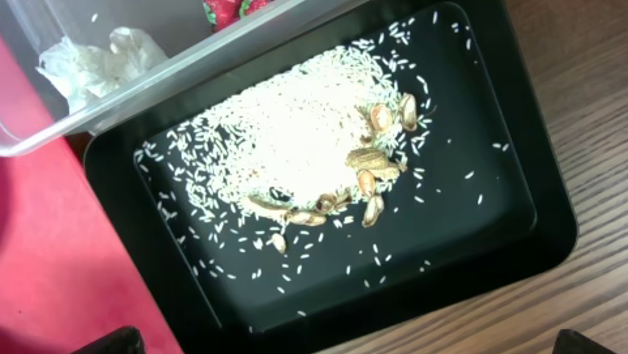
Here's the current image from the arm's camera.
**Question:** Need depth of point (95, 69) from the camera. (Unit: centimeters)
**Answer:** That's 22.2 cm.

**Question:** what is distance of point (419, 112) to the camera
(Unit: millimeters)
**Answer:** Around 275 mm.

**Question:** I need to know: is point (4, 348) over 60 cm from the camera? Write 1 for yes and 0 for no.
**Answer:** 0

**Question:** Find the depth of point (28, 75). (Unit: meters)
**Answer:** I'd say 0.300 m.

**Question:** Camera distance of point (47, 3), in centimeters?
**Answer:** Roughly 29.8 cm.

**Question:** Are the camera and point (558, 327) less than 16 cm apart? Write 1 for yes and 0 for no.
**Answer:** 0

